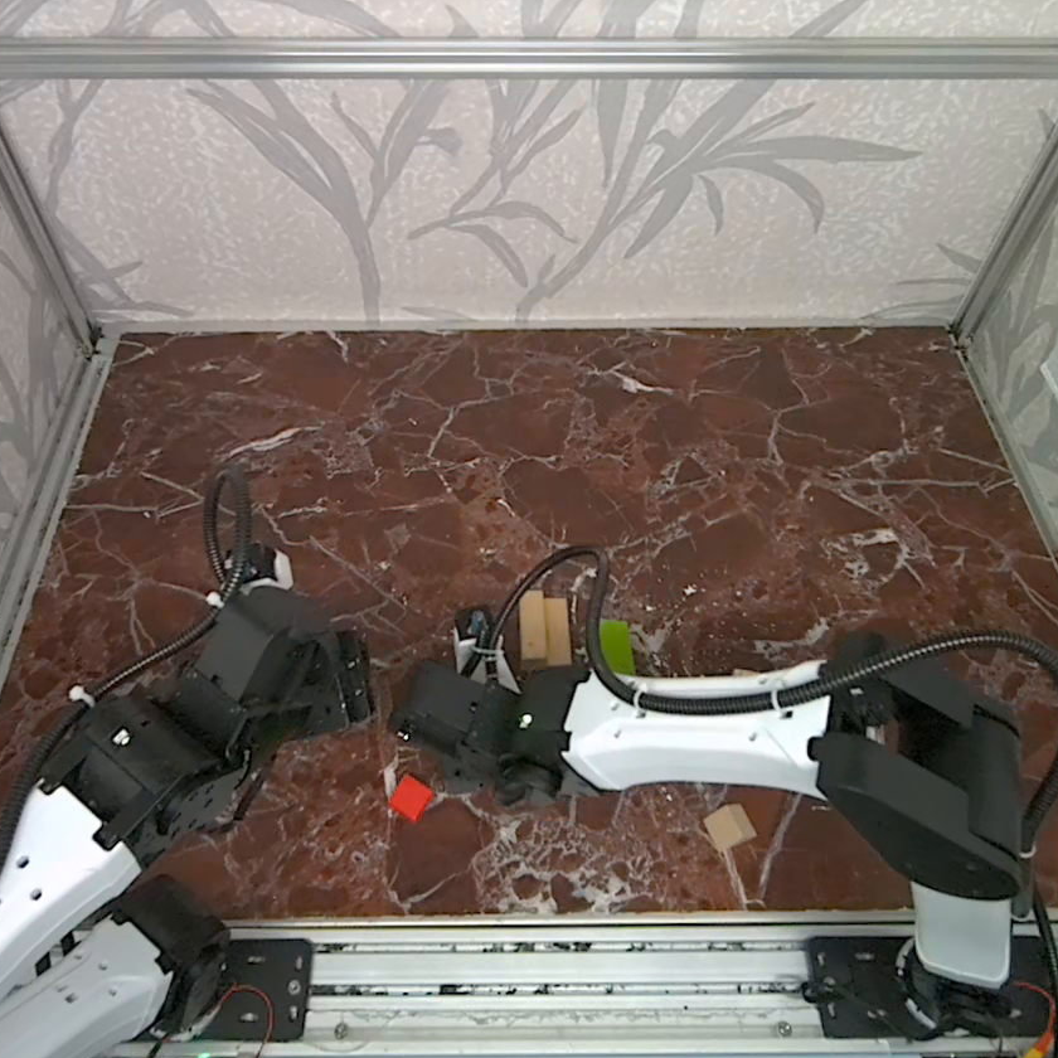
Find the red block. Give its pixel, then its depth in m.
(411, 796), 0.849 m
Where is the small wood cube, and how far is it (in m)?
(731, 826), 0.826 m
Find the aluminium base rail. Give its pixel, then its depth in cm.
(571, 991), 76.5 cm
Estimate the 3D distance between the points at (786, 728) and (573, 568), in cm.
52.1
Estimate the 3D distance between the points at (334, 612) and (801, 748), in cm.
59.4
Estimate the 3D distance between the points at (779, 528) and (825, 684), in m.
0.565
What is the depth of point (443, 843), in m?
0.830
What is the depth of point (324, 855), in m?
0.823
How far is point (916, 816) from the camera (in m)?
0.457
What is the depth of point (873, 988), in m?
0.747
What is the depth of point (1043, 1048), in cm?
71.6
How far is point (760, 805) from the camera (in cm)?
84.7
